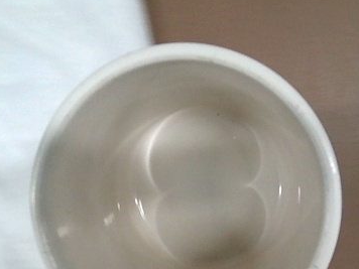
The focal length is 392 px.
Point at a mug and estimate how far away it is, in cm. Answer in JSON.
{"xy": [187, 199], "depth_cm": 20.4}
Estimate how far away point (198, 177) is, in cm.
20.3
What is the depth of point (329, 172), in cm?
12.5
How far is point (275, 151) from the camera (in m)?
0.187
